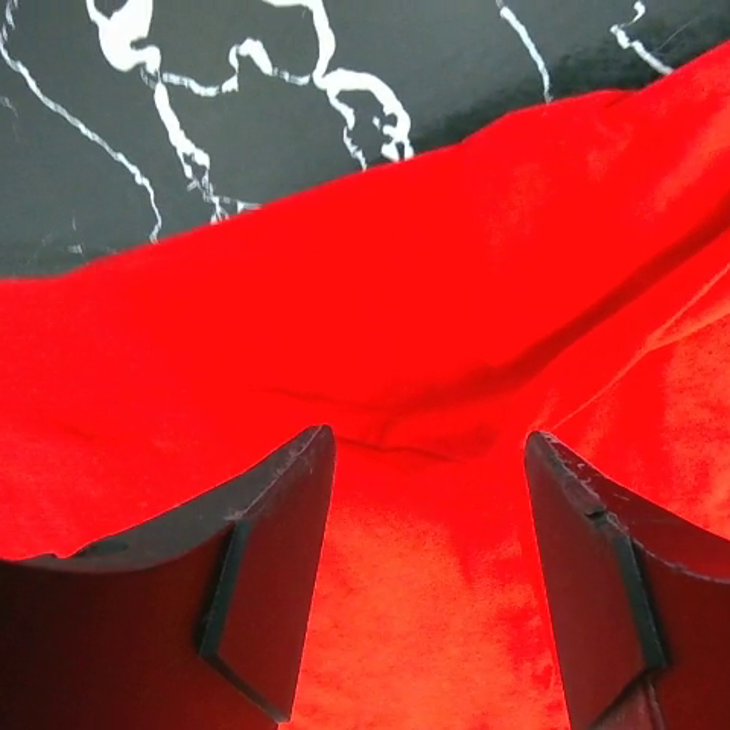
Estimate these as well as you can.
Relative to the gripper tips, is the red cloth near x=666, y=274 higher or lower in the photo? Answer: higher
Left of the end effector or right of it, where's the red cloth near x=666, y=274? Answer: right
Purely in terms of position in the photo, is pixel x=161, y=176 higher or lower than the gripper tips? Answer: higher
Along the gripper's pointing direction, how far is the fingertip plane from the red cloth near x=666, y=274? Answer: 5 cm
